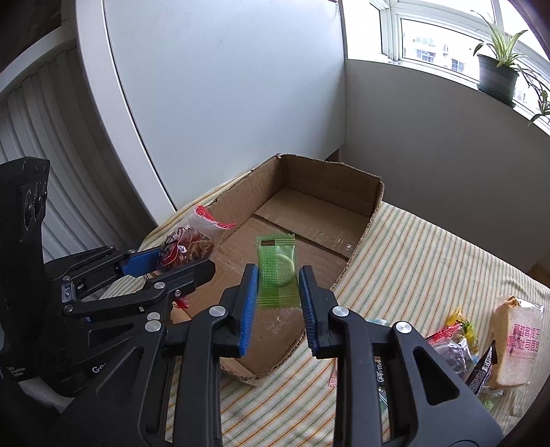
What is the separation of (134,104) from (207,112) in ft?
0.385

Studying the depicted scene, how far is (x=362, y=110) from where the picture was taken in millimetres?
586

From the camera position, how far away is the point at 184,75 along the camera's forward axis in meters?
0.226

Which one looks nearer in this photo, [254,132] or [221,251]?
[221,251]

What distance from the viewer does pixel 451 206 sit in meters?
0.542

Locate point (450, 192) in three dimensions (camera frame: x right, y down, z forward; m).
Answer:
(0.563, -0.080, 0.520)

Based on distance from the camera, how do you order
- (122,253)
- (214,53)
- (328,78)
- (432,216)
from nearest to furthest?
1. (122,253)
2. (214,53)
3. (328,78)
4. (432,216)

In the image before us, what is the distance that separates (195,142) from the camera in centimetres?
29.2

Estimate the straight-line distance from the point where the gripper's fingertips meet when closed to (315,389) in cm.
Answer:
11.6

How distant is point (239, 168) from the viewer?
1.259ft

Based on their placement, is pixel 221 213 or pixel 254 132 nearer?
pixel 221 213

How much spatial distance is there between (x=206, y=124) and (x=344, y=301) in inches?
11.94

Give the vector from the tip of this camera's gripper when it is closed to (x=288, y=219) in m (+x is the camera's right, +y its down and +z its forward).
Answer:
(0.013, -0.033, 0.153)

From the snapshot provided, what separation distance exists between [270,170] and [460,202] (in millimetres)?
649

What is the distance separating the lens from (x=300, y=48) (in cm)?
35.9

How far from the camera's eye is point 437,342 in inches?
5.05

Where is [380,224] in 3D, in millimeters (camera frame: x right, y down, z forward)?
(137, 10, 260)

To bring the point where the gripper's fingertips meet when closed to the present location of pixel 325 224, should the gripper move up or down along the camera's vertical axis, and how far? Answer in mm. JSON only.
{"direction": "up", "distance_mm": 27}

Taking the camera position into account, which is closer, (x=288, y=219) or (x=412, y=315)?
(x=412, y=315)

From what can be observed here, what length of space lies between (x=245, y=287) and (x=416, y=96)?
0.651 metres

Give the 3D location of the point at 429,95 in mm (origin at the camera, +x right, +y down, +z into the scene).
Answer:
(422, -336, 406)

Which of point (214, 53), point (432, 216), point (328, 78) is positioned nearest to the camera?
point (214, 53)

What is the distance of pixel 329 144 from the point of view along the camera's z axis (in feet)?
2.048

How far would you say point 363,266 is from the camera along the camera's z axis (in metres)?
0.221

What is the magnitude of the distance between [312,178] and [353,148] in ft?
1.647

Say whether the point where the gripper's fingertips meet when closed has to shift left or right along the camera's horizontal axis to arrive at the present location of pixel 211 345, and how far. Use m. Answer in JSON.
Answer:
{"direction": "left", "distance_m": 0.022}

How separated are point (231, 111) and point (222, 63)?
86mm
